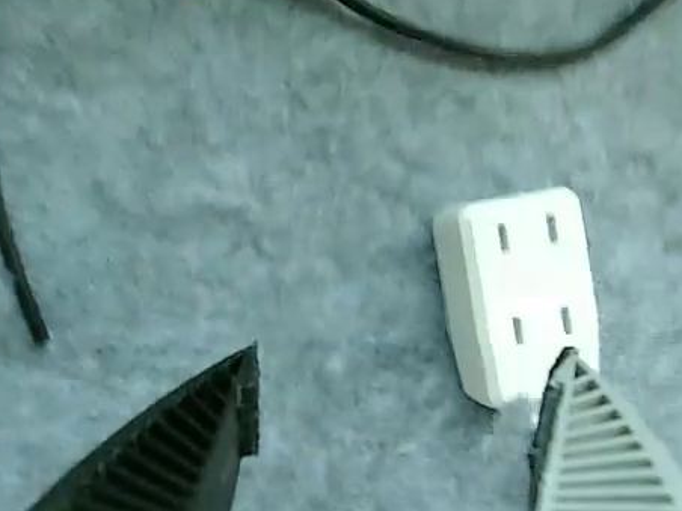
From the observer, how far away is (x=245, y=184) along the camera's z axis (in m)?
0.16

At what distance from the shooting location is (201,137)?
0.528ft

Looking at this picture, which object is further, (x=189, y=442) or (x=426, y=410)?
(x=426, y=410)

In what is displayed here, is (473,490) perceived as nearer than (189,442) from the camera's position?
No

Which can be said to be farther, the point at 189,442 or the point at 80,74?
the point at 80,74

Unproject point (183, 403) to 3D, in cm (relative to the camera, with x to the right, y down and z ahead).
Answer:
(-2.6, 2.5, 11.1)

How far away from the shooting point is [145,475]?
9.4cm

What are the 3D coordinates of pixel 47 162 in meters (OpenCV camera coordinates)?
(-0.066, -0.021, 0.151)

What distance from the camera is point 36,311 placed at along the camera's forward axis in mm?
146

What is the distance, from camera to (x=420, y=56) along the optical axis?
0.18 meters

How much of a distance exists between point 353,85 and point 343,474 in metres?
0.10

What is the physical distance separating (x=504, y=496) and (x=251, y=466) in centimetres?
6.4

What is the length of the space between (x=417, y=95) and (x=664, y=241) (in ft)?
0.26

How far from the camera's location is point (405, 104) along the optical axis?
17.5cm

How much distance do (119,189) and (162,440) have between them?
0.238 ft

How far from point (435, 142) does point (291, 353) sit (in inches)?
2.55

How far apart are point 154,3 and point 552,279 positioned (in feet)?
0.37

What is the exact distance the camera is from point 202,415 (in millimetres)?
111

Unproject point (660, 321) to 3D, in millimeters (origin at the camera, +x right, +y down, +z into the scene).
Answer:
(85, 18, 187)

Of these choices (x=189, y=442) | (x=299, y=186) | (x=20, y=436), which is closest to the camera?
(x=189, y=442)

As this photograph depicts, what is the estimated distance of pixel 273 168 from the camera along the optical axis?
0.17 meters

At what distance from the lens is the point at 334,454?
162 millimetres

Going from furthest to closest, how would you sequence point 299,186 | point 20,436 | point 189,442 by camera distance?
point 299,186, point 20,436, point 189,442
